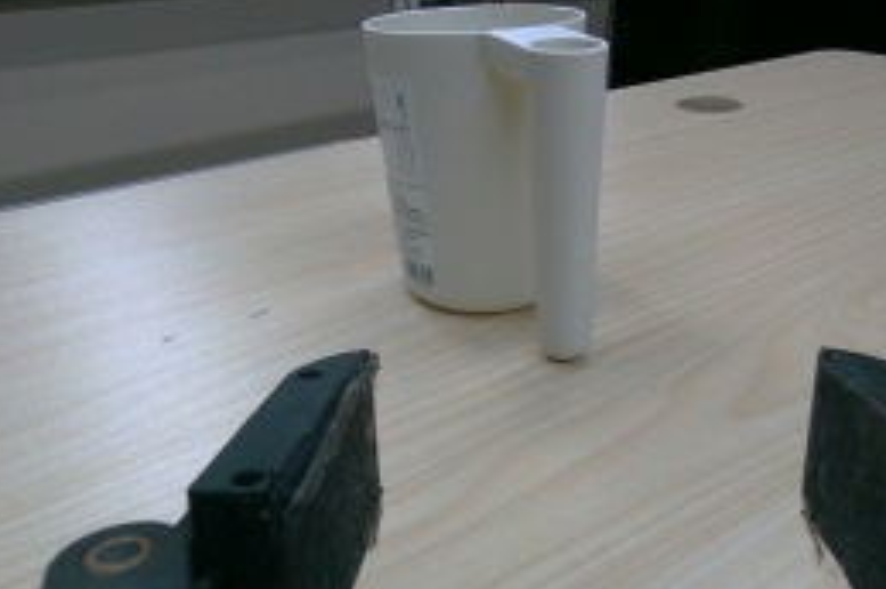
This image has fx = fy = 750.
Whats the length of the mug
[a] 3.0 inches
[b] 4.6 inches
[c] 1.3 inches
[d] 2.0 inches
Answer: [b]
